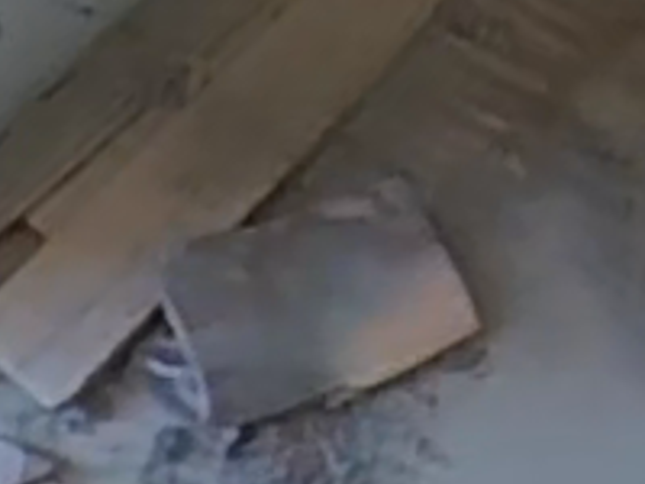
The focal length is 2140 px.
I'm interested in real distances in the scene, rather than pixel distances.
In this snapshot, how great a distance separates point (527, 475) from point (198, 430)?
3.59 inches

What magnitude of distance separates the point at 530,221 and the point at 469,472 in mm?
77

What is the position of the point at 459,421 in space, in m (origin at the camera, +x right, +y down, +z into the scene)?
(0.038, 0.049, 0.592)

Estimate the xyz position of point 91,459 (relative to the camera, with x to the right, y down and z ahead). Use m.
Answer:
(-0.063, 0.060, 0.591)

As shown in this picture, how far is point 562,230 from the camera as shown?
61.3cm

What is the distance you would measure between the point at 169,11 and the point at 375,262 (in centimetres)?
10.2

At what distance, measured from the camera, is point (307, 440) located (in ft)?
1.928

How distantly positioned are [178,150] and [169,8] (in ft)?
0.153

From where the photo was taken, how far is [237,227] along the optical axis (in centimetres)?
60.9

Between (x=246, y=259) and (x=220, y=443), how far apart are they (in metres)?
0.051

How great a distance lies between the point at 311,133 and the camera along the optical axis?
0.621 m

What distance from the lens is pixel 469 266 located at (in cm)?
61.1

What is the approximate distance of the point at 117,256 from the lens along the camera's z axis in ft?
1.991

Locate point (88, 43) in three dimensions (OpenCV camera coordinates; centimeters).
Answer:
(-6.9, -5.8, 63.1)

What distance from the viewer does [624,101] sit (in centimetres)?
62.6

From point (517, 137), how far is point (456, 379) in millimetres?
76

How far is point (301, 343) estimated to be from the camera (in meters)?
0.587

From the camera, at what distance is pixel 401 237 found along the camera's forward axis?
1.978 ft
